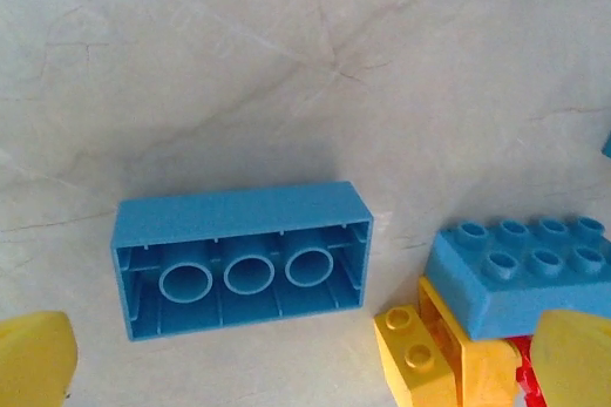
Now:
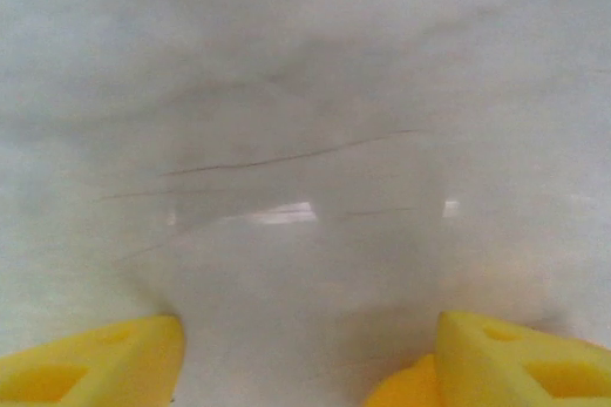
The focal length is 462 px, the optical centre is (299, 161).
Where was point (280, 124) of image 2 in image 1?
[70, 201]
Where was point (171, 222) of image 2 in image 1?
[10, 260]
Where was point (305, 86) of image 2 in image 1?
[81, 179]
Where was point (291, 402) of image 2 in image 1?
[120, 379]
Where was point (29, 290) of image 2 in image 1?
out of view
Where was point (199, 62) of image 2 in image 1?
[13, 170]
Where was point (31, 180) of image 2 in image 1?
out of view
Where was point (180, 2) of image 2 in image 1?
out of view
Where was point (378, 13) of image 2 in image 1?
[116, 140]
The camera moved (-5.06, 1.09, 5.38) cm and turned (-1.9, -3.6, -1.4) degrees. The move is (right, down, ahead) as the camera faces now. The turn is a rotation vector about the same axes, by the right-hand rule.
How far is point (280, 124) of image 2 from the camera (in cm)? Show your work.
Match in image 1: (70, 201)
Lens distortion: small
Corrected for the turn = (70, 201) rotated by (1.9, 3.6, 1.4) degrees = (105, 180)
Shift in x = 105 - 280 = -175 px
Pixels from centre = 105 - 299 = -194 px
Depth = (focal length * move right - pixels from centre * move ahead) / shift = (462 * (-5.06) - (-194) * 5.38) / (-175) = (-2337.72 - (-1043.72)) / (-175) = -1294 / (-175) = 7.4 cm
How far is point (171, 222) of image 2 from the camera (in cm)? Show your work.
Match in image 1: (10, 260)
Lens distortion: small
Corrected for the turn = (10, 260) rotated by (1.9, 3.6, 1.4) degrees = (48, 234)
Shift in x = 48 - 171 = -123 px
Pixels from centre = 48 - 299 = -251 px
Depth = (focal length * move right - pixels from centre * move ahead) / shift = (462 * (-5.06) - (-251) * 5.38) / (-123) = (-2337.72 - (-1350.38)) / (-123) = -987.34 / (-123) = 8.0 cm
